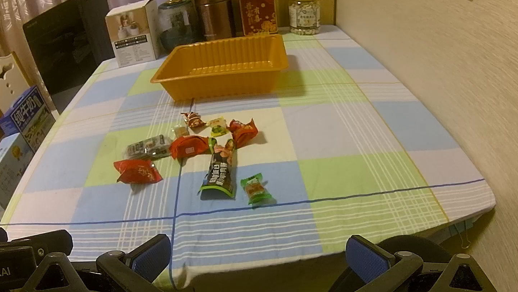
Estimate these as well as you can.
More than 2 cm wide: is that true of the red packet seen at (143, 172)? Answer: yes
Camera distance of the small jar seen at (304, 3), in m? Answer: about 0.690 m
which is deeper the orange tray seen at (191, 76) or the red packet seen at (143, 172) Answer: the orange tray
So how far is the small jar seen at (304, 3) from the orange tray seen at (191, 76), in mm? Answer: about 473 mm
